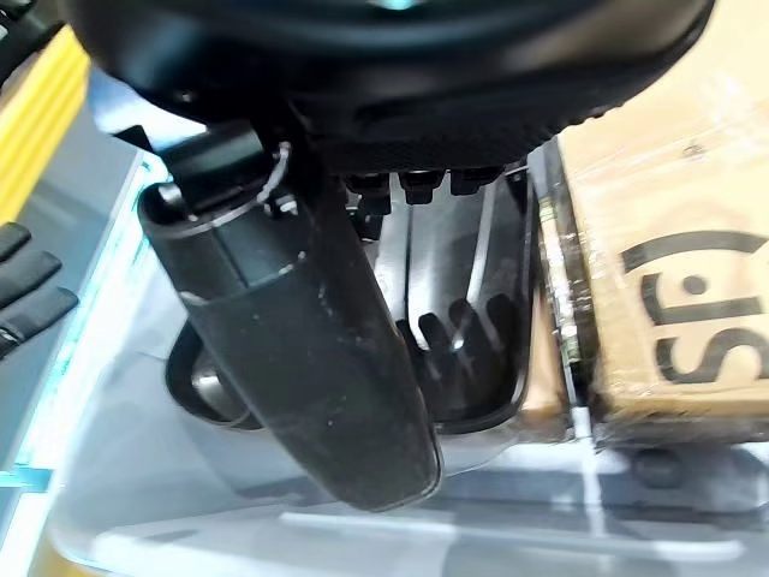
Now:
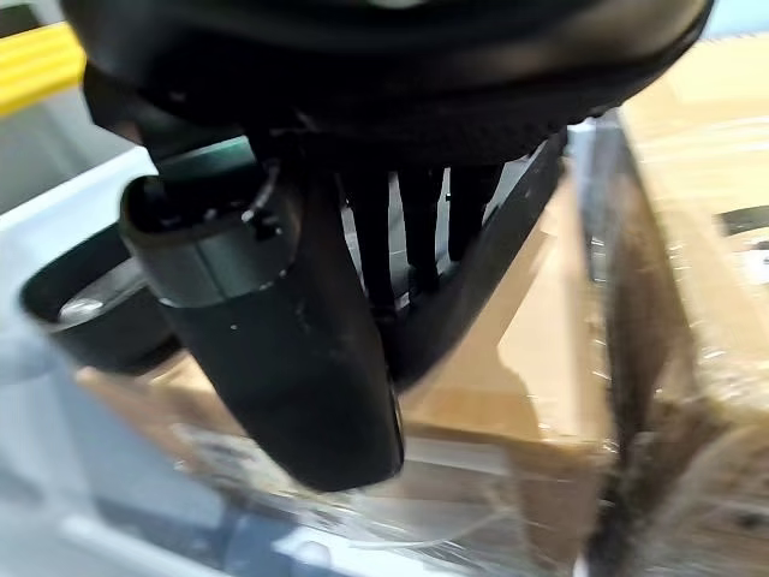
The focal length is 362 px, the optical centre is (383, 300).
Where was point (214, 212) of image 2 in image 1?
on the gripper
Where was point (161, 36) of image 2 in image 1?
on the gripper
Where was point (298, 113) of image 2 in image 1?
on the gripper
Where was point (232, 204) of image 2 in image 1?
on the gripper
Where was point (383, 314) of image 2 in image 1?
moved
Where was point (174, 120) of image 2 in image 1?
on the gripper
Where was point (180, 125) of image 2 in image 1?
on the gripper
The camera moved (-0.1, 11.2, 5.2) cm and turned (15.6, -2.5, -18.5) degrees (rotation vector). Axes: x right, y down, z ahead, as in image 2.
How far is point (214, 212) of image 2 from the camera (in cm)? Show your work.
Same point in image 1: it moves with the camera, so can't triangulate
Depth ≈ 5.1 cm
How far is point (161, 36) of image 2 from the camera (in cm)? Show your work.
Same point in image 1: it moves with the camera, so can't triangulate
Depth ≈ 4.2 cm
